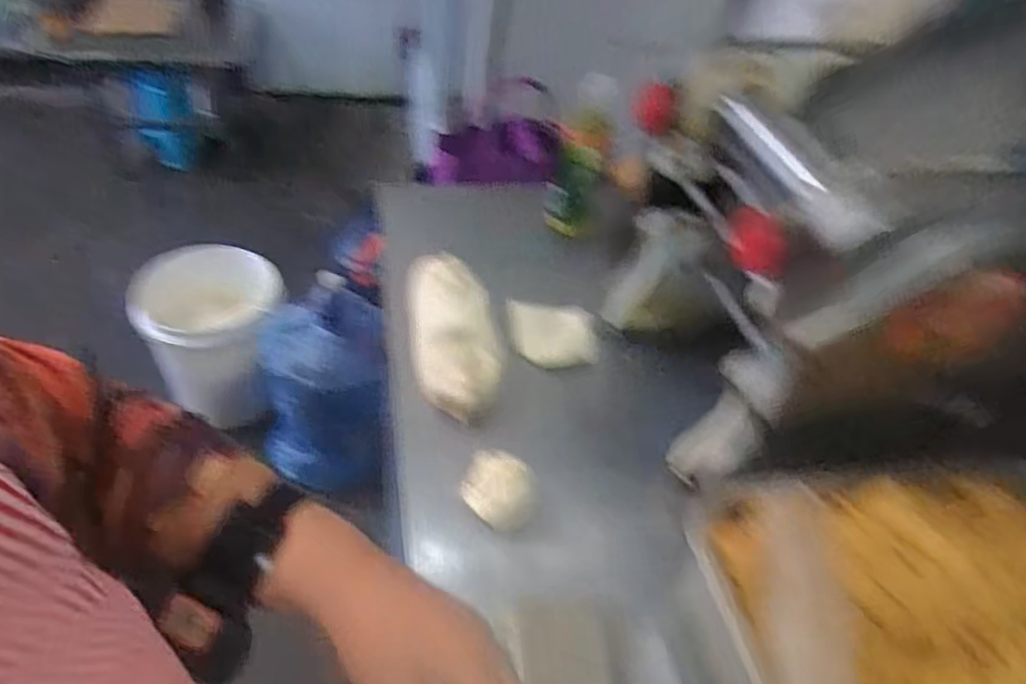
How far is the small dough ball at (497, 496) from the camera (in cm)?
61.4
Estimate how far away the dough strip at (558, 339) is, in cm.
79.6
